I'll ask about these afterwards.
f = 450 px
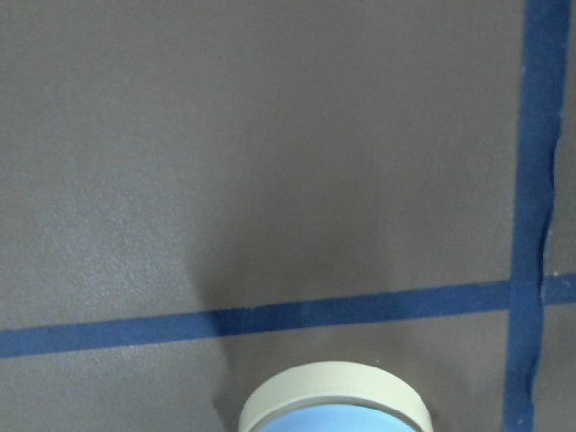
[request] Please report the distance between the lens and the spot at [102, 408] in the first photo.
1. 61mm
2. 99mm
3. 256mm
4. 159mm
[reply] 4. 159mm
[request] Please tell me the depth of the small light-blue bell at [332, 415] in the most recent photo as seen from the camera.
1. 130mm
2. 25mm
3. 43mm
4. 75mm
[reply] 1. 130mm
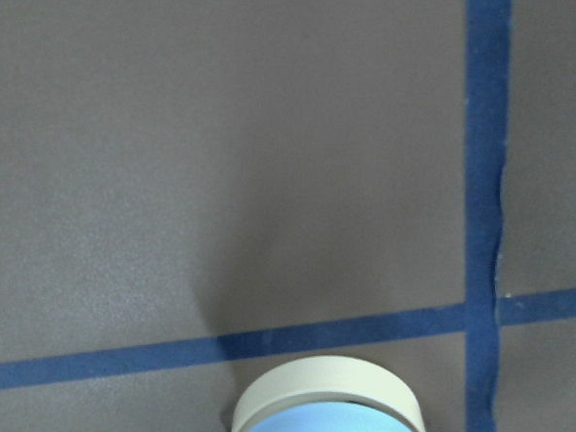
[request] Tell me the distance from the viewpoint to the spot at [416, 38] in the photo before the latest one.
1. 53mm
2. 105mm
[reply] 2. 105mm
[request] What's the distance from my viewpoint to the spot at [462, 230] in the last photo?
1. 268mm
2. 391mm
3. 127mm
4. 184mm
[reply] 3. 127mm
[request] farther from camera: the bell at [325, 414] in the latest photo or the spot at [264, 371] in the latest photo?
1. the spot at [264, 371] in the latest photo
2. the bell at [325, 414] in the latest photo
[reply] 1. the spot at [264, 371] in the latest photo
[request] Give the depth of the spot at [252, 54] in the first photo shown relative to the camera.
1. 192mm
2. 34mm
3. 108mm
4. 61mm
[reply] 3. 108mm
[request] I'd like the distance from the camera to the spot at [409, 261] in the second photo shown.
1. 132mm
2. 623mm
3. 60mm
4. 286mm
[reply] 1. 132mm
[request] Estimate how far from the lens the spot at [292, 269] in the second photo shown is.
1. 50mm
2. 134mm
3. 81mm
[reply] 2. 134mm
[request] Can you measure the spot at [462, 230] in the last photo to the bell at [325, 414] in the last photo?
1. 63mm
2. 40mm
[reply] 1. 63mm
